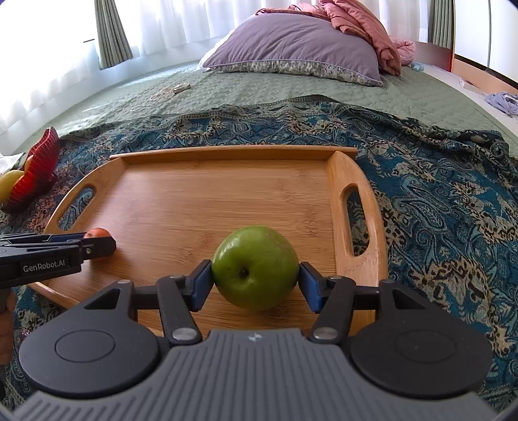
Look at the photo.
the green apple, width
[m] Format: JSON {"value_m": 0.046}
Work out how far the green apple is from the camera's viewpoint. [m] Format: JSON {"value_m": 0.117}
